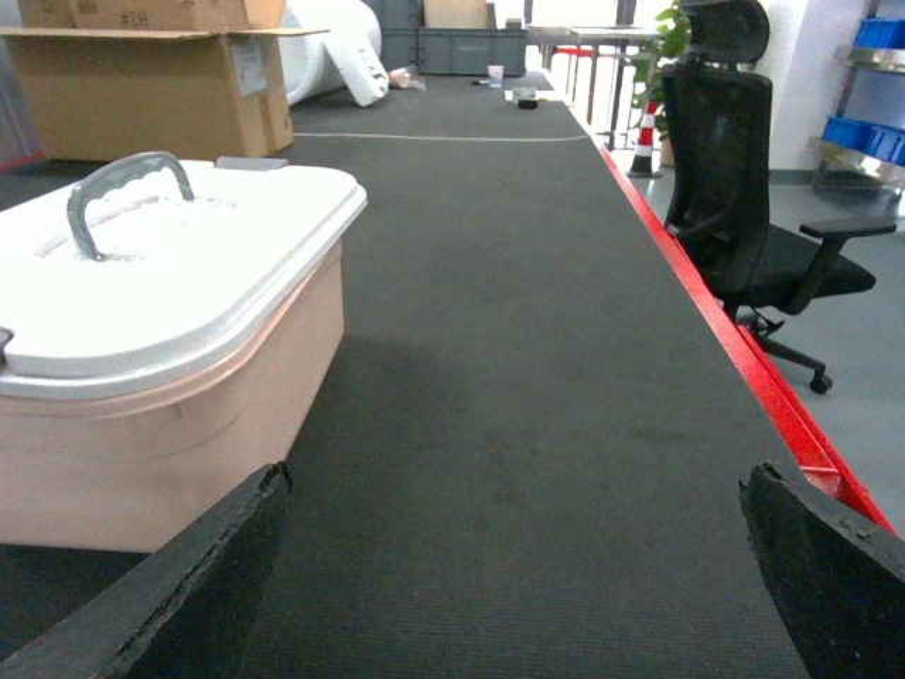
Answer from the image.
Fingertips to the grey handle at pixel (x=115, y=176), what's the distance in centimeters? Digits only.
=> 36.3
